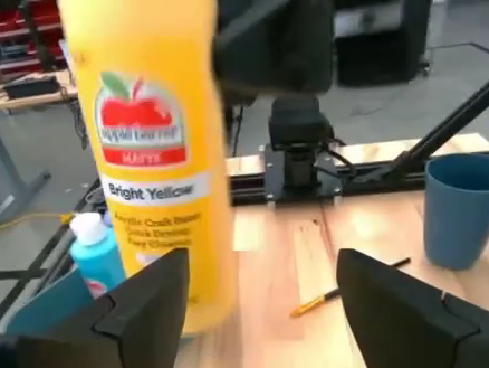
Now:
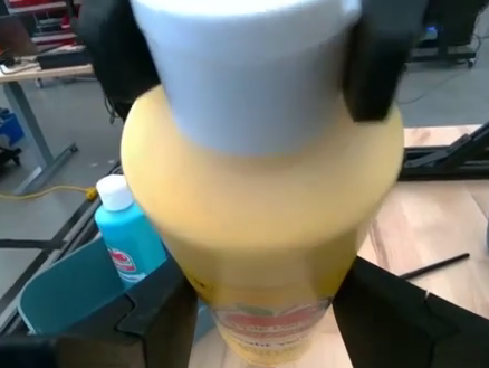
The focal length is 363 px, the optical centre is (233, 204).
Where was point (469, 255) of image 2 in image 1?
[410, 259]
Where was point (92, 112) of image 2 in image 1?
[63, 137]
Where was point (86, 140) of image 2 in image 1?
[59, 166]
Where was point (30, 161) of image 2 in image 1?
[1, 190]
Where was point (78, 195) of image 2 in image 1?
[53, 221]
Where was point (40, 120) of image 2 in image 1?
[10, 147]
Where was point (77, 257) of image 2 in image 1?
[57, 289]
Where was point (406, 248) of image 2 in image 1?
hidden
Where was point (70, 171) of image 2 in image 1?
[44, 198]
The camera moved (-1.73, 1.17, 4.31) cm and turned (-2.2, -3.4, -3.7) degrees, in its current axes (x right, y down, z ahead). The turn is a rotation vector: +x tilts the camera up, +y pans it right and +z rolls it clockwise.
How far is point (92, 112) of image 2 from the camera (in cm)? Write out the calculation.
In image 1: (63, 137)
Lens distortion: small
Corrected for the turn = (63, 137) rotated by (2.2, 3.4, 3.7) degrees = (92, 114)
Parallax in y = 114 - 112 = 2 px, too small to triangulate
Depth: about 364.4 cm
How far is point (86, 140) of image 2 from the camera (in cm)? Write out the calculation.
In image 1: (59, 166)
Lens distortion: small
Corrected for the turn = (59, 166) rotated by (2.2, 3.4, 3.7) degrees = (87, 143)
Parallax in y = 143 - 140 = 3 px, too small to triangulate
Depth: about 309.3 cm
